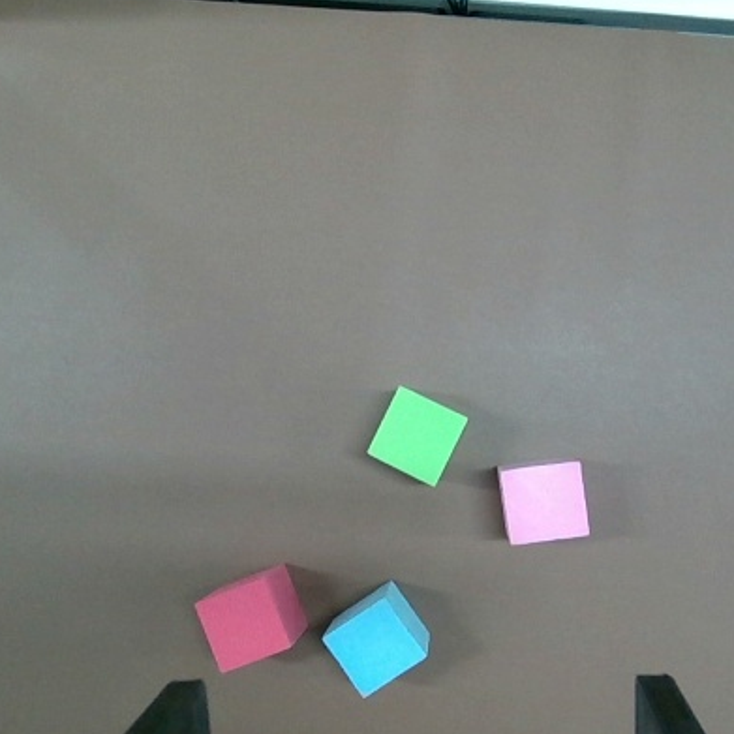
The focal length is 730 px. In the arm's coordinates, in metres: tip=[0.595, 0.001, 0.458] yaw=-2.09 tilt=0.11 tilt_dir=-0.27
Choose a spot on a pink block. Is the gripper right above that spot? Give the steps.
Pink block: at (252, 618)
Spot straight below the gripper: (469, 489)
Gap right in the image ≈ -0.170 m
Gap up in the image ≈ -0.094 m
Image right, in the arm's axes = (cos(yaw), sin(yaw)) = (cos(-2.09), sin(-2.09)) = (-0.496, -0.868)
Image up, in the arm's axes = (-sin(yaw), cos(yaw)) = (0.868, -0.496)
Move = gap right × image right + gap up × image up = -0.170 × (-0.496, -0.868) + (-0.094) × (0.868, -0.496) = (0.003, 0.194) m
Target = tip + move = (0.595, 0.001) + (0.003, 0.194) = (0.598, 0.195) m
Distance to move = √(0.003² + 0.194²) = 0.194 m
Lined up (within 0.02 m)? 0.194 ≥ 0.02, so no
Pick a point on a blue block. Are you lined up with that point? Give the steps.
Blue block: at (378, 637)
Spot straight below the gripper: (469, 489)
Gap right in the image ≈ -0.071 m
Gap up in the image ≈ -0.109 m
Image right, in the arm's axes = (cos(yaw), sin(yaw)) = (cos(-2.09), sin(-2.09)) = (-0.496, -0.868)
Image up, in the arm's axes = (-sin(yaw), cos(yaw)) = (0.868, -0.496)
Move = gap right × image right + gap up × image up = -0.071 × (-0.496, -0.868) + (-0.109) × (0.868, -0.496) = (-0.059, 0.116) m
Target = tip + move = (0.595, 0.001) + (-0.059, 0.116) = (0.536, 0.117) m
Distance to move = √((-0.059)² + 0.116²) = 0.130 m
Lined up (within 0.02 m)? 0.130 ≥ 0.02, so no
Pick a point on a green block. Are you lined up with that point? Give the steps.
Green block: at (419, 430)
Spot straight below the gripper: (469, 489)
Gap right in the image ≈ -0.037 m
Gap up in the image ≈ 0.053 m
Image right, in the arm's axes = (cos(yaw), sin(yaw)) = (cos(-2.09), sin(-2.09)) = (-0.496, -0.868)
Image up, in the arm's axes = (-sin(yaw), cos(yaw)) = (0.868, -0.496)
Move = gap right × image right + gap up × image up = -0.037 × (-0.496, -0.868) + 0.053 × (0.868, -0.496) = (0.064, 0.006) m
Target = tip + move = (0.595, 0.001) + (0.064, 0.006) = (0.659, 0.007) m
Distance to move = √(0.064² + 0.006²) = 0.064 m
Lined up (within 0.02 m)? 0.064 ≥ 0.02, so no
